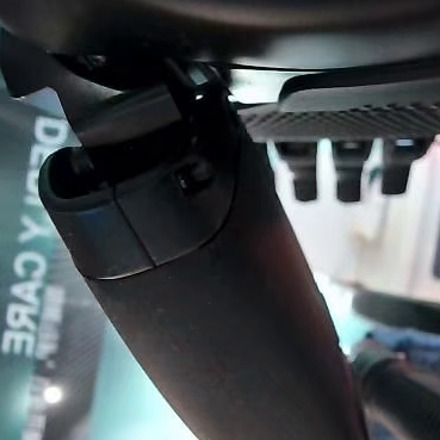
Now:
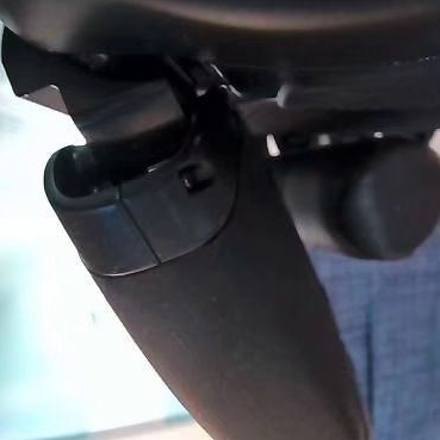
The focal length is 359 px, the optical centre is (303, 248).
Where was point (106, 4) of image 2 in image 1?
on the gripper
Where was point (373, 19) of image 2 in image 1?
on the gripper
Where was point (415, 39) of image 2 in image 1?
on the gripper
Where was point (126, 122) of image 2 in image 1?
on the gripper
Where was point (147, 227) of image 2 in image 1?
on the gripper
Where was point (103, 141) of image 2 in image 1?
on the gripper
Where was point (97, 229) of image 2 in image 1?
on the gripper
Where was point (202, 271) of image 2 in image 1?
on the gripper
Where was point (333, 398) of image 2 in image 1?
on the gripper
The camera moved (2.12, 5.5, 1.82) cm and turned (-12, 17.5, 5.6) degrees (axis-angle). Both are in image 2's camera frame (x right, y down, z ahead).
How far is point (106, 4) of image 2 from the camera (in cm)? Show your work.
Same point in image 1: it moves with the camera, so can't triangulate
Depth ~ 4.0 cm
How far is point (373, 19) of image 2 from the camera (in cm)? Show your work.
Same point in image 1: it moves with the camera, so can't triangulate
Depth ~ 4.3 cm
